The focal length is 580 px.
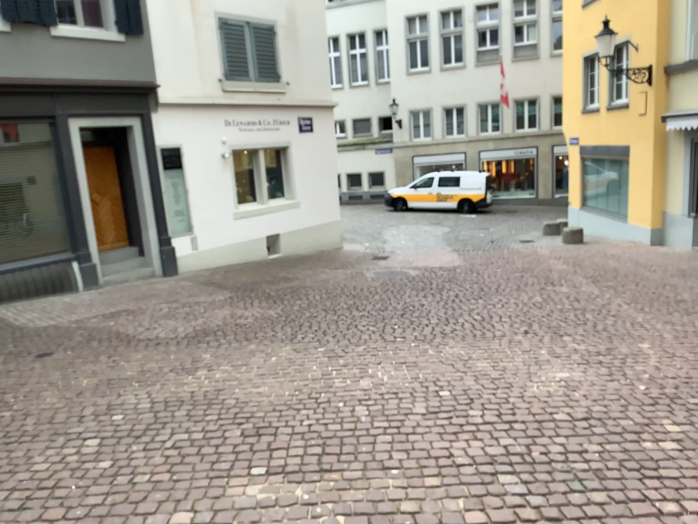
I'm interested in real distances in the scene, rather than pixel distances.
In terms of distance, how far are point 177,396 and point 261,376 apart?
2.41ft

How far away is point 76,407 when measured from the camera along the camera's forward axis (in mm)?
4285

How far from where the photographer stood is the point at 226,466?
3.18 meters

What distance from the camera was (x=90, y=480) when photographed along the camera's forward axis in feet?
10.1

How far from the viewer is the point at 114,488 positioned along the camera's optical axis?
9.78 feet

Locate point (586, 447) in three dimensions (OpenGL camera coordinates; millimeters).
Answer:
(1382, -1052, -3275)

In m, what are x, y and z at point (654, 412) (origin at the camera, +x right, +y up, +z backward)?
(2.03, -0.98, -3.76)

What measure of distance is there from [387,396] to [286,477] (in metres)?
1.35

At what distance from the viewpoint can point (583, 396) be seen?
4.09 metres

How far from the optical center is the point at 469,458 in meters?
3.18

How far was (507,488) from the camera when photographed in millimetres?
2859

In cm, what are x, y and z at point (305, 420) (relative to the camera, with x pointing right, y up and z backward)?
(-25, -104, -381)

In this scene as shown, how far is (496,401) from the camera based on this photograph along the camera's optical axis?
4.04 m

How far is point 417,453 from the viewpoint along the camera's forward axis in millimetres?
3266
